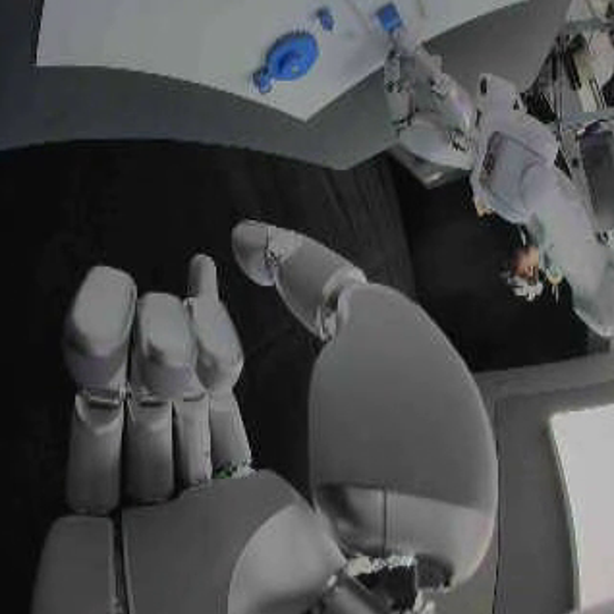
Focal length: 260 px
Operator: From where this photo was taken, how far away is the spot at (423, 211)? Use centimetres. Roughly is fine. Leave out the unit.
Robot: 254
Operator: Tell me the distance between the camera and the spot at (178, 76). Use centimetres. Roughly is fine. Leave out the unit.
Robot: 21
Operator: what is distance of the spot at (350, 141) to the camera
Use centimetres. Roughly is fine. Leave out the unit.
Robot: 62
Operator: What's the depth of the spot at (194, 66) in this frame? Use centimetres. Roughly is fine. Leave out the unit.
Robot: 21
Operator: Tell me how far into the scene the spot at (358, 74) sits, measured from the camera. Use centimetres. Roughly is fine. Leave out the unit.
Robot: 33
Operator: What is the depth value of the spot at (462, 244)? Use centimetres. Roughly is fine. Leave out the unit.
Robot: 244
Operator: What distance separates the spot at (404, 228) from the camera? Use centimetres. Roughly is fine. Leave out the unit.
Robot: 268
